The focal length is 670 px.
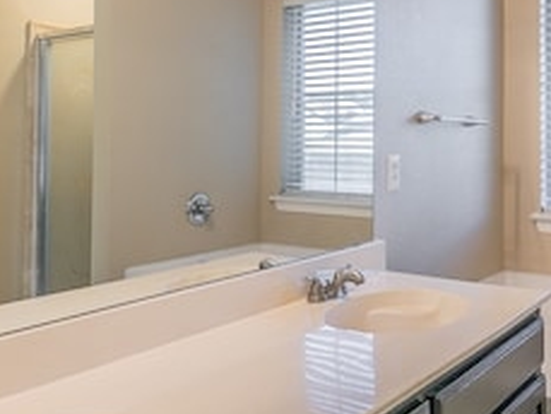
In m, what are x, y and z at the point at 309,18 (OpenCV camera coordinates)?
(0.10, -0.54, 1.86)

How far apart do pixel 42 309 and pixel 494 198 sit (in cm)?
210

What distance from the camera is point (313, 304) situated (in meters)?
1.77

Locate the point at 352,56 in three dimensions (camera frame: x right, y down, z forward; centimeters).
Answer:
(24, -46, 196)

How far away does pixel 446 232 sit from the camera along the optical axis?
8.15 ft

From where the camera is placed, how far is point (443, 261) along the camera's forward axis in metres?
2.48

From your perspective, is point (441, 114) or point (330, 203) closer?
point (330, 203)

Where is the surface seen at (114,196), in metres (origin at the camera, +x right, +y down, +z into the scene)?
(-0.33, -0.03, 1.43)

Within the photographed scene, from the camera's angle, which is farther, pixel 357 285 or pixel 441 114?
pixel 441 114

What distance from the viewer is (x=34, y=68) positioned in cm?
126

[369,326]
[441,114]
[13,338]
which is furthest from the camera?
[441,114]

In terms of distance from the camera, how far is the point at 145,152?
1.50 m

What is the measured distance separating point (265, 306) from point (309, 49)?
0.72 meters

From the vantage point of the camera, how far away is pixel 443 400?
1.32 m

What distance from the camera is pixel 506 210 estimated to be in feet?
9.61

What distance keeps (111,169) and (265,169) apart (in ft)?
1.63

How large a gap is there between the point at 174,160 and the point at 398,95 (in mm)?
892

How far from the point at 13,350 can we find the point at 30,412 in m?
0.12

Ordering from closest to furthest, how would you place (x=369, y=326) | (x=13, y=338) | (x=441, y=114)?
1. (x=13, y=338)
2. (x=369, y=326)
3. (x=441, y=114)

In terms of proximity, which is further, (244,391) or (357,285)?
(357,285)

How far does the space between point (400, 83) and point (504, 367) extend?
3.16 feet

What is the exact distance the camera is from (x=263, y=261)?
1773 millimetres

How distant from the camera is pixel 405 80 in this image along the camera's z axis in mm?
2172
